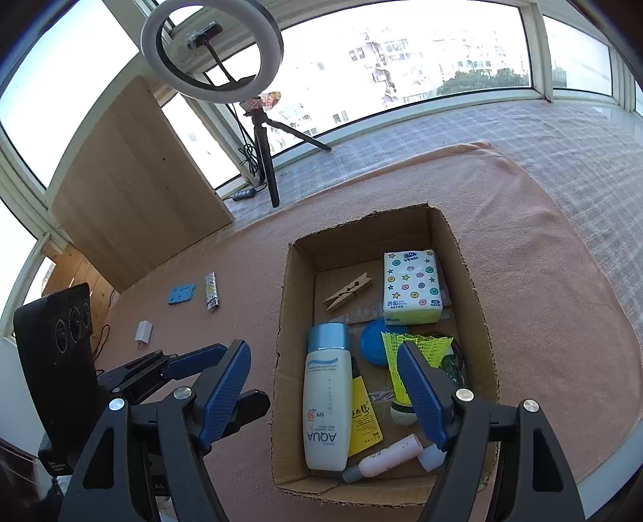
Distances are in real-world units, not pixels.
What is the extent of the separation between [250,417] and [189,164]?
0.474 metres

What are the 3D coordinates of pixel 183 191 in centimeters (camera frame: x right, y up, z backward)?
(-29.5, 18.5, -44.5)

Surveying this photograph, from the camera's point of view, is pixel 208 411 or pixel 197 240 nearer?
pixel 208 411

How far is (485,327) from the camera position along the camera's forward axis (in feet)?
0.489

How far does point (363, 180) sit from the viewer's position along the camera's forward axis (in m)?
0.396

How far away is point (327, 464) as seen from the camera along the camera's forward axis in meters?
0.169

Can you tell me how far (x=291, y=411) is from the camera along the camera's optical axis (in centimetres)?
20.0

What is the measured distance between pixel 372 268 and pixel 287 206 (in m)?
0.226

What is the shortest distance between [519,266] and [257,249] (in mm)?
386

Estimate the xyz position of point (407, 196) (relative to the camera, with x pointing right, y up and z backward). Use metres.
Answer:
(0.125, 0.122, -0.337)

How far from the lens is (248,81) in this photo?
11.52 inches

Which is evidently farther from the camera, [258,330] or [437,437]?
[258,330]

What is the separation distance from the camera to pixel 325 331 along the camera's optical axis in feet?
0.786

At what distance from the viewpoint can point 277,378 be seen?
0.655 ft

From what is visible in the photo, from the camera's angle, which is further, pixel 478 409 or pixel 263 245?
pixel 263 245

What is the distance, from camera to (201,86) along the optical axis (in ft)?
1.027

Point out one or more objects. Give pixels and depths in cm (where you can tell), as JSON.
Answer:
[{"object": "yellow shuttlecock", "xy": [435, 348], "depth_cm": 17.3}, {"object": "cardboard box", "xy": [287, 321], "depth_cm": 23.7}, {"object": "tissue pack", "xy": [412, 287], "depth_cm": 21.7}, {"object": "white bottle", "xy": [326, 398], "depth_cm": 19.9}, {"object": "pink tabletop", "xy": [543, 281]}]

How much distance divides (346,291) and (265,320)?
12.1 cm
